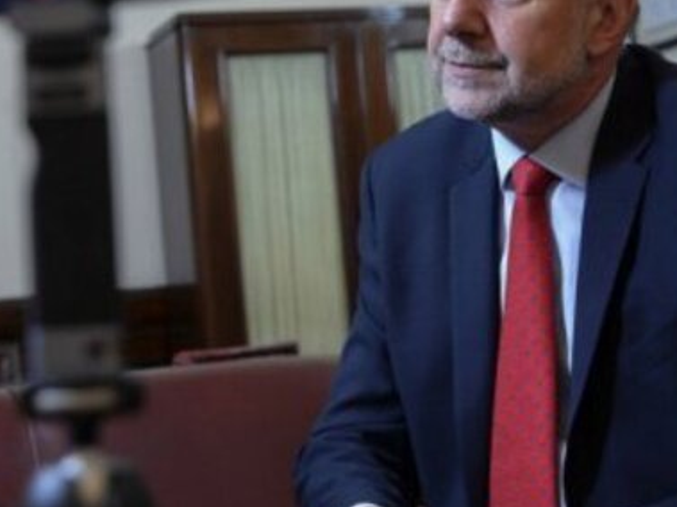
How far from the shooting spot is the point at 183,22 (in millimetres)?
4793

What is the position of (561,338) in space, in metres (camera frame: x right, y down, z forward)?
(0.22, 0.09, 1.65)

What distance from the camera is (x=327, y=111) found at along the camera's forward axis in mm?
4990

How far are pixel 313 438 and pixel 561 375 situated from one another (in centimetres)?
33

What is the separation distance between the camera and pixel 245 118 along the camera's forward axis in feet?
16.1

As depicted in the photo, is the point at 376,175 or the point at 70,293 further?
the point at 376,175

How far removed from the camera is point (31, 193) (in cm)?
58

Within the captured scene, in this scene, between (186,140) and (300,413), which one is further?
(186,140)

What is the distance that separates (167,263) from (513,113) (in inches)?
141

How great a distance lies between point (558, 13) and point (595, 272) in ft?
0.94

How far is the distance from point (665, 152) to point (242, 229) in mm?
3290

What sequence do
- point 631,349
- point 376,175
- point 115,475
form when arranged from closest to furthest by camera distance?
1. point 115,475
2. point 631,349
3. point 376,175

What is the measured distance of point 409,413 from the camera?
5.73 feet

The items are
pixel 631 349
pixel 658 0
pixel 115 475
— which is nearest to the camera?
pixel 115 475

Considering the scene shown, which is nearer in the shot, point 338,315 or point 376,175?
point 376,175

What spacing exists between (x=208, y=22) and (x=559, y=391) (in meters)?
3.35

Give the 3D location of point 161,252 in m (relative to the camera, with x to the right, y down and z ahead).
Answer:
(-0.56, 0.00, 5.21)

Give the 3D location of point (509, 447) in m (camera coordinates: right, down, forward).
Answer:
(0.17, 0.19, 1.62)

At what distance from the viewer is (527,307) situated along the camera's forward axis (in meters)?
1.65

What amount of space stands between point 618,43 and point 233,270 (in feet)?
10.4

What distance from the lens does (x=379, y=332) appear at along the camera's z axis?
1.84 meters

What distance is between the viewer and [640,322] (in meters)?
1.59

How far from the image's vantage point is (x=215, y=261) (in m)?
4.81
